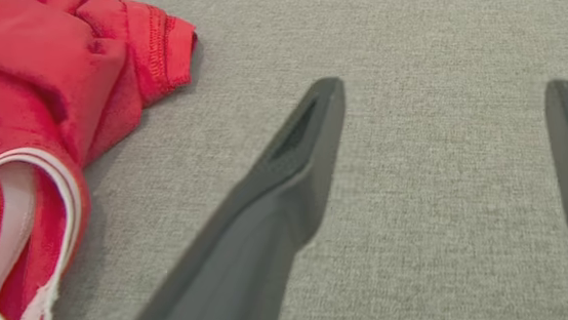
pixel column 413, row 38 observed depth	27.5 cm
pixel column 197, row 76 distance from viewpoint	29.9 cm
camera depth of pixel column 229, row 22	33.3 cm
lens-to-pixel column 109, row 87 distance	26.1 cm
